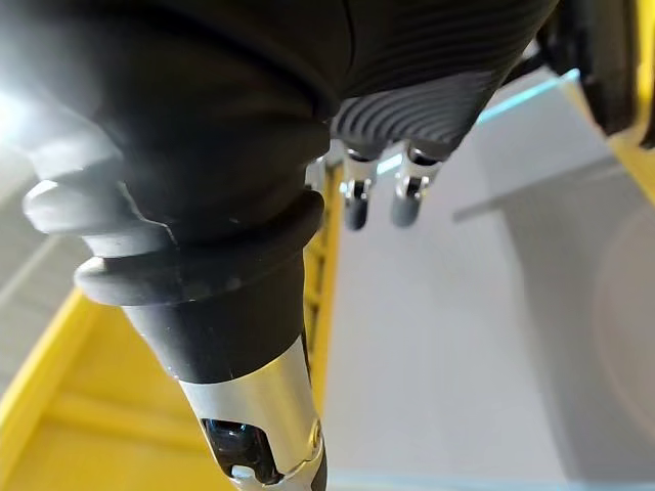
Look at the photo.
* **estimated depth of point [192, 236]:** 0.061 metres
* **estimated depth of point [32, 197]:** 0.062 metres
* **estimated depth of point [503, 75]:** 0.082 metres
